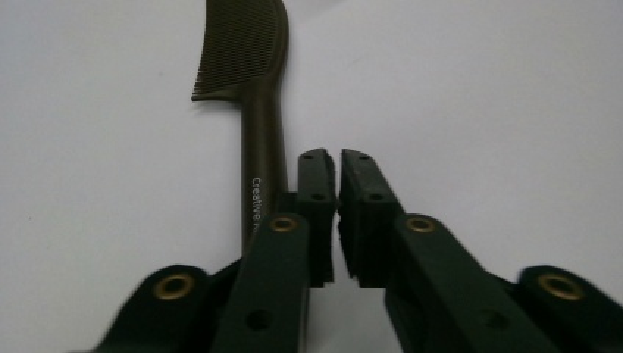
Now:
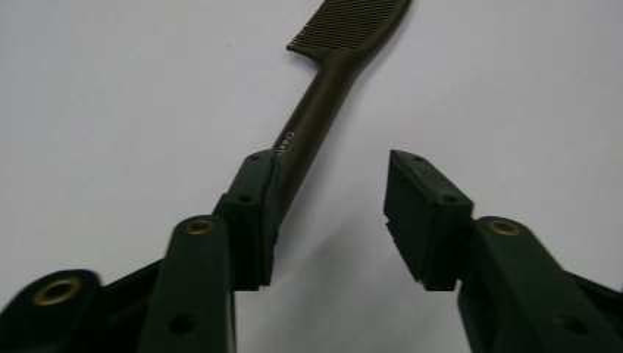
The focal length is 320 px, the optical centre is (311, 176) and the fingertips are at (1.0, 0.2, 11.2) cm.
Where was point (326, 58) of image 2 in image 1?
[242, 93]
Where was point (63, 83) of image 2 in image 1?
out of view
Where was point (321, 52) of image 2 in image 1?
[231, 90]
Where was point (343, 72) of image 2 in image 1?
[268, 99]
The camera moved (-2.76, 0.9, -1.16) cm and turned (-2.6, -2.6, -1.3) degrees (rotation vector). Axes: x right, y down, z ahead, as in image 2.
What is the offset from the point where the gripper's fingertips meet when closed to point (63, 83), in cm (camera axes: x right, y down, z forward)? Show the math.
Match in image 1: out of view, so can't triangulate
Estimated depth: about 18.9 cm
Right of the camera: about -14.8 cm
Down from the camera: about -5.6 cm
Offset = (right, down, depth) - fingertips = (-14.8, -5.6, 18.9) - (1.0, 0.2, 11.2) = (-15.8, -5.8, 7.7) cm
Would closing now pinch that exact spot? no
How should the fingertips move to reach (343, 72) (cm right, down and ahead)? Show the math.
Match in image 1: (268, 99)
Lens distortion: small
Corrected for the turn = (268, 99) rotated by (2.6, 2.6, 1.3) degrees = (284, 83)
Disparity in x = 284 - 343 = -59 px
Pixels from centre = 284 - 311 = -27 px
Depth = (focal length * move right - pixels from centre * move ahead) / disparity = (320 * (-2.76) - (-27) * (-1.16)) / (-59) = (-883.2 - 31.32) / (-59) = -914.52 / (-59) = 15.5 cm
Right of the camera = (x - centre x) * depth / focal length = (343 - 311) * 15.5 / 320 = 1.6 cm
Down from the camera = (y - centre y) * depth / focal length = (72 - 176) * 15.5 / 320 = -5.0 cm
Offset = (right, down, depth) - fingertips = (1.6, -5.0, 15.5) - (1.0, 0.2, 11.2) = (0.6, -5.2, 4.3) cm
Would closing now pinch that exact spot? no
